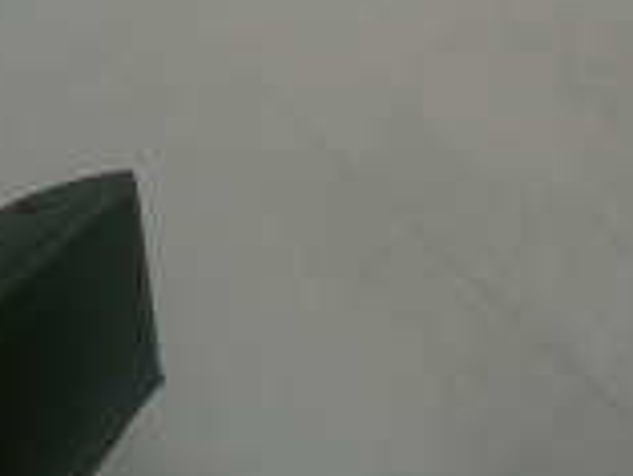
Operator: In this picture, how far from the camera is pixel (195,240)? Use a full sentence.
Robot: From the viewpoint of this photo, pixel (195,240) is 20.9 cm away.
Operator: What's the range from the camera to pixel (320,110)? Use a full sentence.
Robot: The distance from the camera to pixel (320,110) comes out to 21.4 cm.
Operator: Let me know the depth of pixel (247,78). Use a full sentence.
Robot: The photo places pixel (247,78) at a depth of 22.3 cm.
